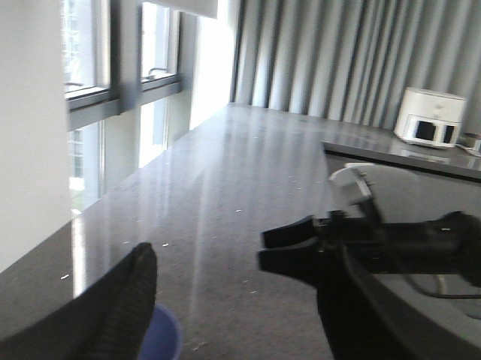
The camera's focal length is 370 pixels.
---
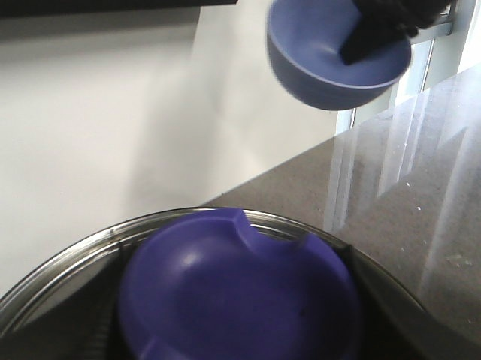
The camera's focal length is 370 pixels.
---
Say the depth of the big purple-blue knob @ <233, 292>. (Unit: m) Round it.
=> 0.1 meters
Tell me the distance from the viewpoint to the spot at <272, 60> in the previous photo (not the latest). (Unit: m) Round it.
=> 2.2 meters
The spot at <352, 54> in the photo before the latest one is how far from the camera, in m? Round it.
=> 2.1 meters
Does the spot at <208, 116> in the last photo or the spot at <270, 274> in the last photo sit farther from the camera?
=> The spot at <208, 116> in the last photo
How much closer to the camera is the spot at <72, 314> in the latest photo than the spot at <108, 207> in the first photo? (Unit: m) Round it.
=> 0.8 meters
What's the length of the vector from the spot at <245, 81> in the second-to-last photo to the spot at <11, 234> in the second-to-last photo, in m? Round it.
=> 1.8 meters
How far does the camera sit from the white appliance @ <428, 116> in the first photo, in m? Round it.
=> 1.9 meters
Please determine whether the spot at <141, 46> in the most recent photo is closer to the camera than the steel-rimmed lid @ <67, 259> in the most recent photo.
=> No
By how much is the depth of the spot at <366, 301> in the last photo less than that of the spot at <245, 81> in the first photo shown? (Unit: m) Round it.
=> 2.2 meters
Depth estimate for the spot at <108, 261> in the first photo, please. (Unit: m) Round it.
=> 0.7 meters
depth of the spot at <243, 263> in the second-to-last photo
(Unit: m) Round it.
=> 0.7 meters
